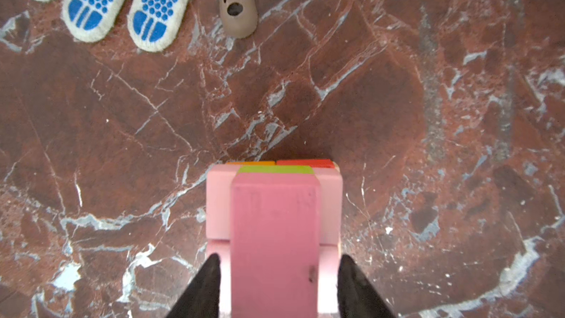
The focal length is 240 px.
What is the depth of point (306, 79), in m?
0.148
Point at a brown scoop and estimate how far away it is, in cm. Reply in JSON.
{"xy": [236, 0], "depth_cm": 13.5}
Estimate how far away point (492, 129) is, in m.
0.148
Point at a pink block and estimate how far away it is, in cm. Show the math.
Position in the image: (274, 202)
Edge pixels: (230, 256), (318, 256)
Size in the image = 318 − 230 = 88 px
Real size ≈ 2.8 cm
Distance from the camera = focal length × real size / size in the image = 240 × 2.8 / 88 = 7.6 cm
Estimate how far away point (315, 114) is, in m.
0.149
